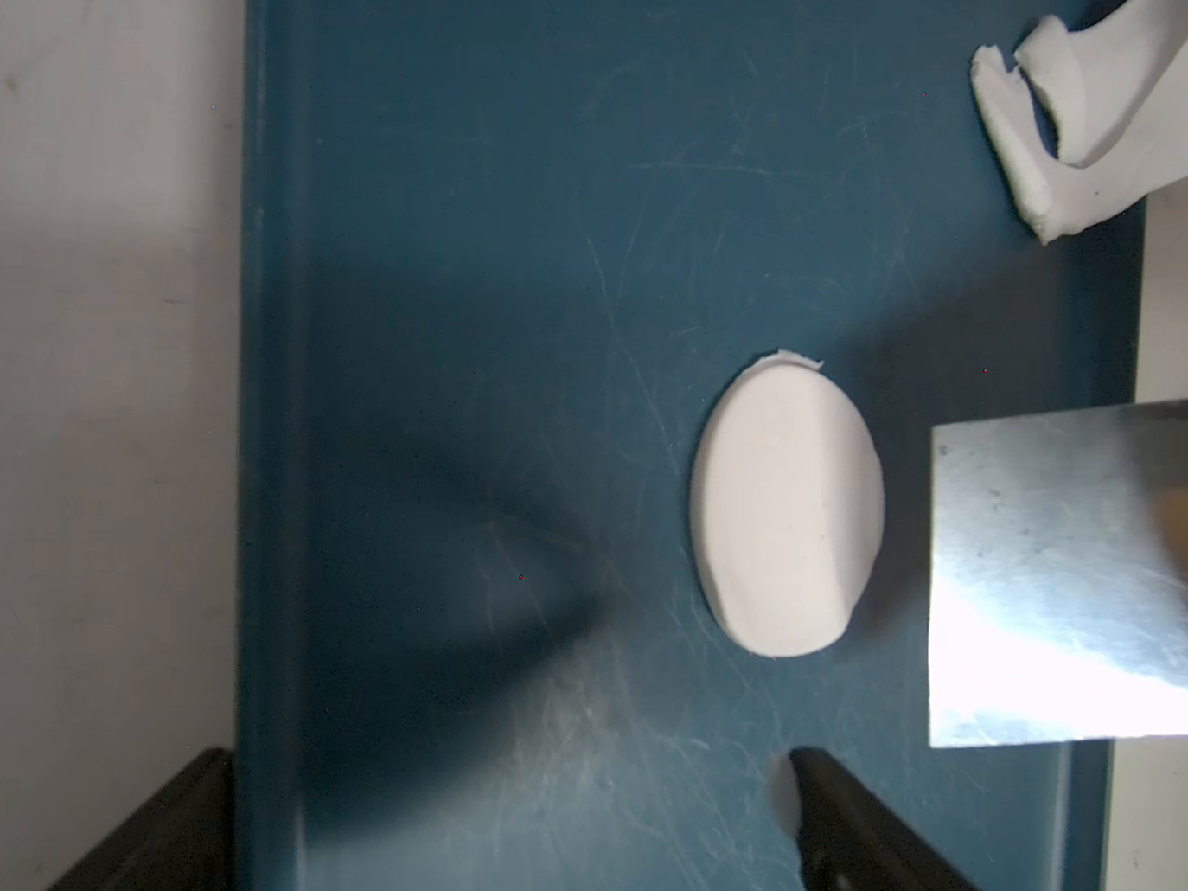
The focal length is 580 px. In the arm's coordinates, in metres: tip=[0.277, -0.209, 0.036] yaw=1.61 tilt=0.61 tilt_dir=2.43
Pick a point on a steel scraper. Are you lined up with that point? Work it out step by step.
Steel scraper: pixel (1138, 561)
Going straight down, the gripper lands at: (481, 721)
Gap right in the image ≈ 0.123 m
Gap up in the image ≈ 0.026 m
Image right, in the arm's axes = (cos(yaw), sin(yaw)) = (cos(1.61), sin(1.61)) = (-0.039, 0.999)
Image up, in the arm's axes = (-sin(yaw), cos(yaw)) = (-0.999, -0.039)
Move = gap right × image right + gap up × image up = 0.123 × (-0.039, 0.999) + 0.026 × (-0.999, -0.039) = (-0.031, 0.122) m
Target = tip + move = (0.277, -0.209) + (-0.031, 0.122) = (0.246, -0.087) m
Length of the move = √((-0.031)² + 0.122²) = 0.126 m
Lined up (within 0.02 m)? 0.126 ≥ 0.02, so no
